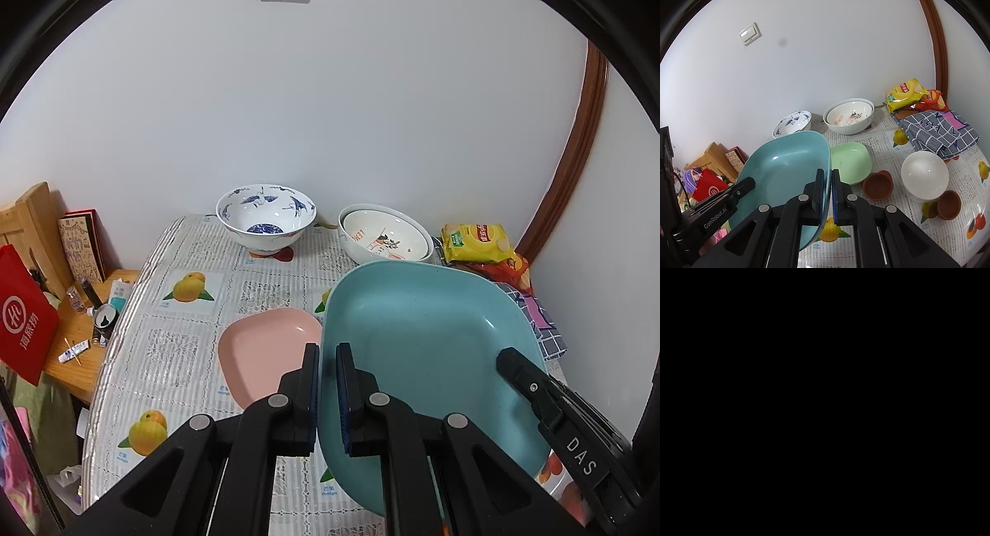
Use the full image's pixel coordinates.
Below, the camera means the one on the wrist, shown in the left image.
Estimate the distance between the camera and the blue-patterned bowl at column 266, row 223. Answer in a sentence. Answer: The blue-patterned bowl at column 266, row 223 sits about 50 centimeters away.
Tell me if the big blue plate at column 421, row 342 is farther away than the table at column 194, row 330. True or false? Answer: false
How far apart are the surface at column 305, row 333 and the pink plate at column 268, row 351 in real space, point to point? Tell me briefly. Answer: approx 6 centimeters
